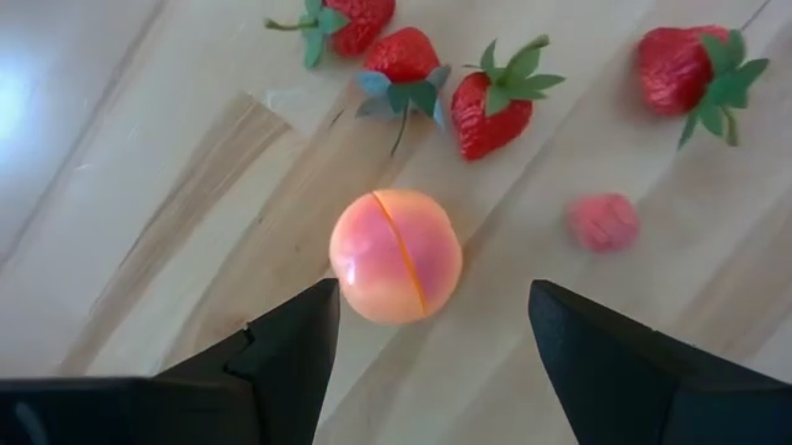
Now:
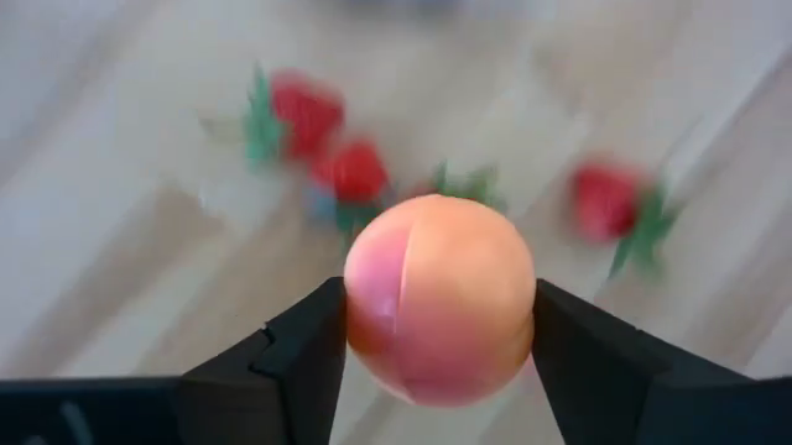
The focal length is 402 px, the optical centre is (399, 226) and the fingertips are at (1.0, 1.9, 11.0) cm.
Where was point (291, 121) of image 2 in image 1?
[345, 13]
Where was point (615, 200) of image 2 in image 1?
[682, 70]
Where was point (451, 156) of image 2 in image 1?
[503, 33]
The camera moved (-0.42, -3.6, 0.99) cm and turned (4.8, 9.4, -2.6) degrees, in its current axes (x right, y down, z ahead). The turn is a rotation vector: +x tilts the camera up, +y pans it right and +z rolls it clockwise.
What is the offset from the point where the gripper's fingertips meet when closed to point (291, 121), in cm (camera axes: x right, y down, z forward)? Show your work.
In image 1: (345, 13)
Lens distortion: small
Corrected for the turn = (345, 13) rotated by (-4.8, -9.4, 2.6) degrees = (288, 45)
Shift in y = 45 - 121 = -76 px
Pixels from centre = 45 - 226 = -181 px
Depth = (focal length * move down - pixels from centre * move ahead) / shift = (402 * (-3.6) - (-181) * 0.99) / (-76) = (-1447.2 - (-179.19)) / (-76) = -1268.01 / (-76) = 16.7 cm
Right of the camera = (x - centre x) * depth / focal length = (291 - 399) * 16.7 / 402 = -4.5 cm
Down from the camera = (y - centre y) * depth / focal length = (121 - 226) * 16.7 / 402 = -4.4 cm
Offset = (right, down, depth) - fingertips = (-4.5, -4.4, 16.7) - (1.0, 1.9, 11.0) = (-5.5, -6.3, 5.7) cm
Would closing now pinch that exact spot? no
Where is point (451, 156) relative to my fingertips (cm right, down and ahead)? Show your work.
In image 1: (503, 33)
Lens distortion: small
Corrected for the turn = (503, 33) rotated by (-4.8, -9.4, 2.6) degrees = (440, 81)
Shift in y = 81 - 156 = -75 px
Pixels from centre = 81 - 226 = -145 px
Depth = (focal length * move down - pixels from centre * move ahead) / shift = (402 * (-3.6) - (-145) * 0.99) / (-75) = (-1447.2 - (-143.55)) / (-75) = -1303.65 / (-75) = 17.4 cm
Right of the camera = (x - centre x) * depth / focal length = (451 - 399) * 17.4 / 402 = 2.3 cm
Down from the camera = (y - centre y) * depth / focal length = (156 - 226) * 17.4 / 402 = -3.0 cm
Offset = (right, down, depth) - fingertips = (2.3, -3.0, 17.4) - (1.0, 1.9, 11.0) = (1.3, -4.9, 6.4) cm
Would closing now pinch that exact spot? no
